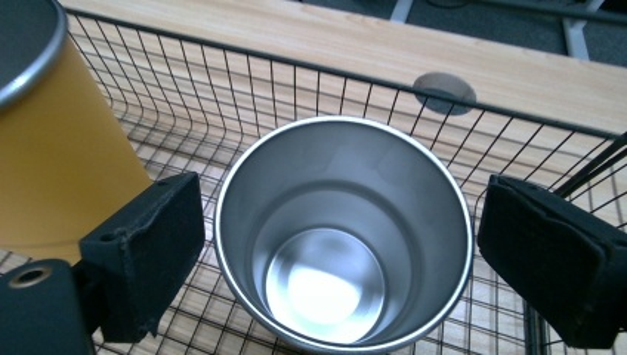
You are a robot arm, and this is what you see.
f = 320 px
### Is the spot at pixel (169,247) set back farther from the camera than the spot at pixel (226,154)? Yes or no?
no

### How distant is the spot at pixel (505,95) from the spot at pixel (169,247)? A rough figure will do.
11 inches

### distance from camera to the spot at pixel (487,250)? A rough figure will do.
3 inches

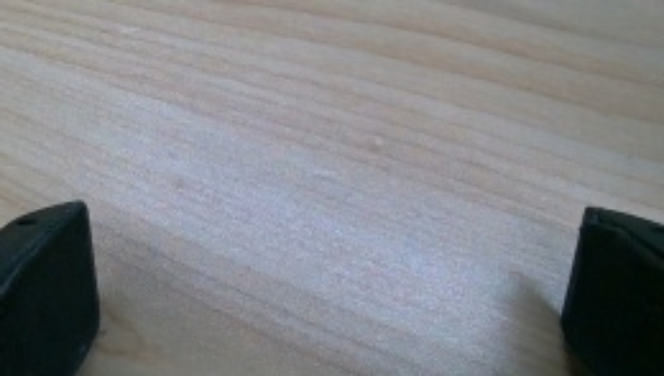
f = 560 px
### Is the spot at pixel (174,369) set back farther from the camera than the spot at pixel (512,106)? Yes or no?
no

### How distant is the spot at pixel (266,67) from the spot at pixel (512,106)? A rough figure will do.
2 inches

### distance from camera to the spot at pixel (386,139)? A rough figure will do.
5 inches

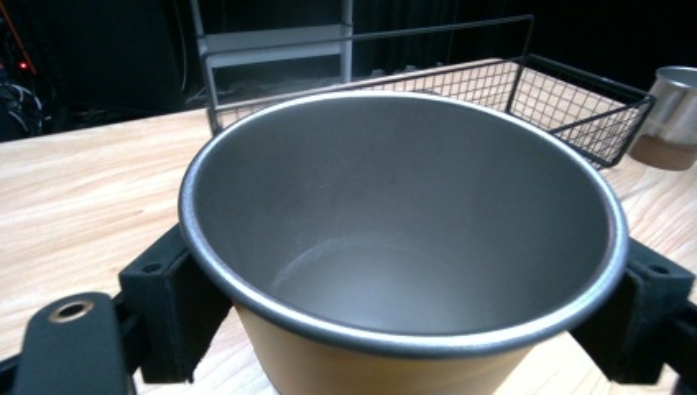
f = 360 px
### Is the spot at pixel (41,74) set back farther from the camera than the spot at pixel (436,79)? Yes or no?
yes

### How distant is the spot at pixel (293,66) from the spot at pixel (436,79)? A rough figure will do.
70 inches

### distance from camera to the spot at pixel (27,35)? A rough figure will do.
55 inches

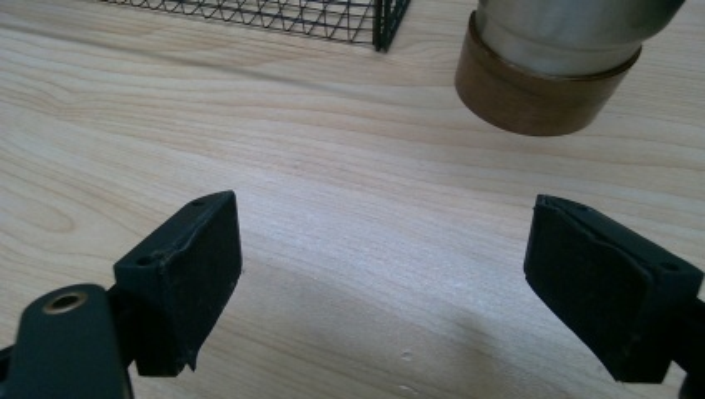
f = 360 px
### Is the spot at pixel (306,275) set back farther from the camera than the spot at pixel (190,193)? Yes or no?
no

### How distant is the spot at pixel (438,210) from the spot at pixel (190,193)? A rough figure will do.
4 inches

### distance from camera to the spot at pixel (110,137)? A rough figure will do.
7 inches

